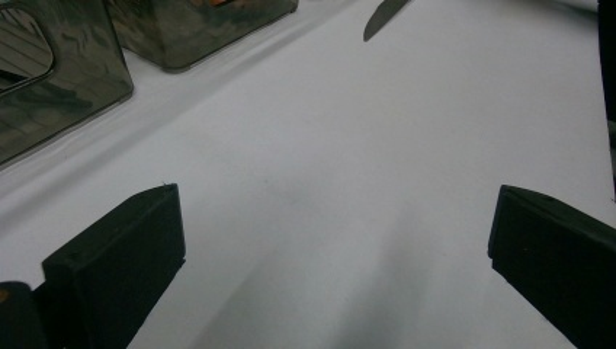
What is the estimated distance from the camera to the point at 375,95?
217mm

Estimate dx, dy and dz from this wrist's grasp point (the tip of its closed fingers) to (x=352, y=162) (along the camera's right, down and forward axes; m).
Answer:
(0.015, -0.014, 0.060)

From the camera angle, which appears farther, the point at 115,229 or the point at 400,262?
the point at 400,262

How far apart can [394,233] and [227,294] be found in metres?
0.078

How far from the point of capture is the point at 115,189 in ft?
0.473

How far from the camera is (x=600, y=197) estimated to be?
18.0 centimetres

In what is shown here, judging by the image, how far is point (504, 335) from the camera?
12.3cm

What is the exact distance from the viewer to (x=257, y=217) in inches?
5.68

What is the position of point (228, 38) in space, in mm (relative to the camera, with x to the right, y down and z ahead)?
(-57, -98, 227)

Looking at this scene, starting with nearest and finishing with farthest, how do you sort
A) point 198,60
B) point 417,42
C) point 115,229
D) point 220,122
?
point 115,229
point 220,122
point 198,60
point 417,42

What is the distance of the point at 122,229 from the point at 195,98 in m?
0.147

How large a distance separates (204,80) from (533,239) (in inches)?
7.62

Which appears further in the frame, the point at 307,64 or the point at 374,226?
the point at 307,64

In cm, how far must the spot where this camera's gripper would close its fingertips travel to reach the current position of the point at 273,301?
4.8

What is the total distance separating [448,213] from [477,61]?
0.567 feet

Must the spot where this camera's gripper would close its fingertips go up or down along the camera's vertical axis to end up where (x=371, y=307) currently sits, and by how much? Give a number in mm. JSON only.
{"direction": "down", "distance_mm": 45}

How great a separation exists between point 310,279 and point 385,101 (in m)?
0.136

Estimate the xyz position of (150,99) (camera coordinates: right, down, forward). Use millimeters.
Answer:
(-94, -45, 187)

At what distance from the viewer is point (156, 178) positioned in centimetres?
15.1

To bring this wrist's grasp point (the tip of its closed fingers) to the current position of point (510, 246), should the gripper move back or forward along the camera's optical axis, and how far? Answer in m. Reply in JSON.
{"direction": "back", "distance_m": 0.034}

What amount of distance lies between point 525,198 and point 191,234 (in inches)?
4.73

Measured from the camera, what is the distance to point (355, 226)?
0.147 metres

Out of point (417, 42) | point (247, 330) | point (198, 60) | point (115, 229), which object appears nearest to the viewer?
point (115, 229)

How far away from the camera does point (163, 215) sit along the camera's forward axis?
7.3 centimetres

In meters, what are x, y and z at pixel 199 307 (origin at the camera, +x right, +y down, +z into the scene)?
(-0.040, 0.049, 0.116)

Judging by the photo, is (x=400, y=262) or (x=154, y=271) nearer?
(x=154, y=271)

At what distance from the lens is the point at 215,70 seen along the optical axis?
0.213 meters
